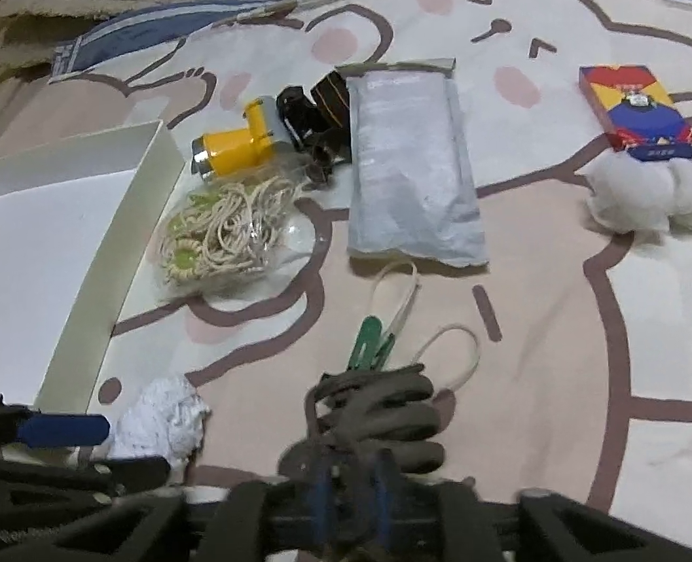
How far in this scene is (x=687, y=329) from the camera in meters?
0.206

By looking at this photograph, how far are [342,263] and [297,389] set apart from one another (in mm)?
79

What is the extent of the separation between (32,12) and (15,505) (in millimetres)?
747

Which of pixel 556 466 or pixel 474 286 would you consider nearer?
pixel 556 466

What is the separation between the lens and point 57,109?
53.3 centimetres

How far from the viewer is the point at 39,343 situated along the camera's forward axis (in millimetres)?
337

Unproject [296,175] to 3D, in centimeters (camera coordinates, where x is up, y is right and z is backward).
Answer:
(7.2, -3.3, -32.4)

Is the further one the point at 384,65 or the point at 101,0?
the point at 101,0

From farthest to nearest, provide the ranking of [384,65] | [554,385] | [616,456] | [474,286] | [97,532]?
[384,65]
[474,286]
[554,385]
[616,456]
[97,532]

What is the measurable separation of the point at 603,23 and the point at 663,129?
0.143 meters

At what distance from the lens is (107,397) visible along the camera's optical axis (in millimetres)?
292

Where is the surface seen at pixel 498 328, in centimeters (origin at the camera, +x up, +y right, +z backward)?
(-2.3, 7.6, -23.6)

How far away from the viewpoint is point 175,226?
0.310 meters

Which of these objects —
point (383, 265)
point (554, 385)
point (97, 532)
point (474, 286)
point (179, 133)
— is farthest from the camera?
point (179, 133)

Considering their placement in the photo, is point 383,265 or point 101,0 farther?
point 101,0

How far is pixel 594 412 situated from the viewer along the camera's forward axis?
0.200 m

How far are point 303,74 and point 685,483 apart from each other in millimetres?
412

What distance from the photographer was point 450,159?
0.271m

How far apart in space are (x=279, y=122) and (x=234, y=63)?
179 millimetres

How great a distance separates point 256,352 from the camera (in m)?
0.272

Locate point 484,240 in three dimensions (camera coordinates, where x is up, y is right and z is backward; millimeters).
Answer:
(24, 77, -264)

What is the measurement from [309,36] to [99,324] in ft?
1.046

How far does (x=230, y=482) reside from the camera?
233 millimetres
